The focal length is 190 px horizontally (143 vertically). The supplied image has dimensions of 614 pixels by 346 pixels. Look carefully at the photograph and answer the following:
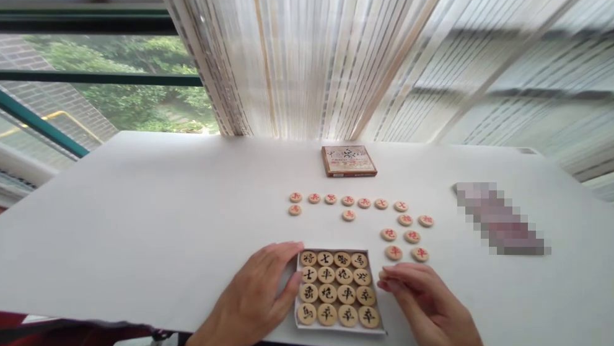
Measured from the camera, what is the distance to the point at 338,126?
52.4 centimetres

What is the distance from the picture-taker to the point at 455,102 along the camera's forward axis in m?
0.48

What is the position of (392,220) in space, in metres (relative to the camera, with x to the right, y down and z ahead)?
(0.160, 0.116, 0.403)

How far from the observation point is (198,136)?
54.0 centimetres

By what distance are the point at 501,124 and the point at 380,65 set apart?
480mm

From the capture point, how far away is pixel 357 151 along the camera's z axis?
0.51 meters

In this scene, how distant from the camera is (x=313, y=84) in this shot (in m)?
0.38

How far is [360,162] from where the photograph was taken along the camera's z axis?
48.2 cm

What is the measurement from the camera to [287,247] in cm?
32.0

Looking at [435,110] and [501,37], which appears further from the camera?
[435,110]

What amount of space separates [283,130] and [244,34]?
0.30 meters

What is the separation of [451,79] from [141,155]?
0.83 meters

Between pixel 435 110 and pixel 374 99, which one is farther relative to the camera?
pixel 435 110

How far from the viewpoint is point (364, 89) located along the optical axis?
391 millimetres

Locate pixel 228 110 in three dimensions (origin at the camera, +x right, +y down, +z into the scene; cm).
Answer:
(-20.4, -21.7, 46.3)

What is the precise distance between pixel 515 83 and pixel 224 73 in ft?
2.08

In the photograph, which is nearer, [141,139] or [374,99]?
[374,99]

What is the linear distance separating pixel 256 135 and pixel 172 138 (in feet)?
0.78

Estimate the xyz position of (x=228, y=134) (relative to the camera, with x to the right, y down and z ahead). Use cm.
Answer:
(-24.2, -16.1, 56.2)

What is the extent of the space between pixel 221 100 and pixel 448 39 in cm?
48.9

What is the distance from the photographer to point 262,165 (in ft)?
1.95
